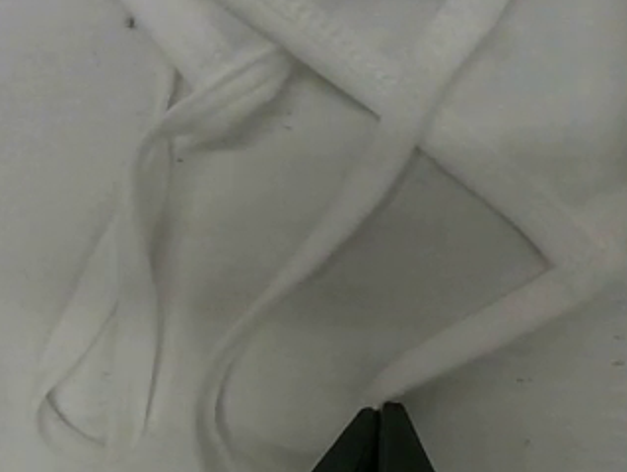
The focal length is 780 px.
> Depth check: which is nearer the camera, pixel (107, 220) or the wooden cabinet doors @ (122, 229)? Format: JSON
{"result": null}
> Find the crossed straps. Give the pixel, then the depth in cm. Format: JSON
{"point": [365, 81], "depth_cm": 13.6}
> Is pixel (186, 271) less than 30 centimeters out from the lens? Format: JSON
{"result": true}
